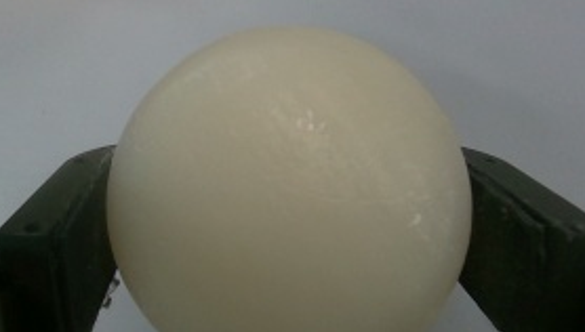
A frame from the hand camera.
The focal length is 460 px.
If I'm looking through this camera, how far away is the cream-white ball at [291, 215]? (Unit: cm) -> The depth is 6.4 cm.
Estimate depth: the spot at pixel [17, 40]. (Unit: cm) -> That's 16.1 cm.
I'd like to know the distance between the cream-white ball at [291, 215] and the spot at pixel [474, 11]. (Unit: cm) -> roughly 11.5 cm
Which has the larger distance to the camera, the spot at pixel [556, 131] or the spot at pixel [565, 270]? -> The more distant is the spot at pixel [556, 131].
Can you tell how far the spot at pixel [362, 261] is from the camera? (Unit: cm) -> About 6.6 cm from the camera.
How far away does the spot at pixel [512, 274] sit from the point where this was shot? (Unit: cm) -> It's about 7.7 cm away.
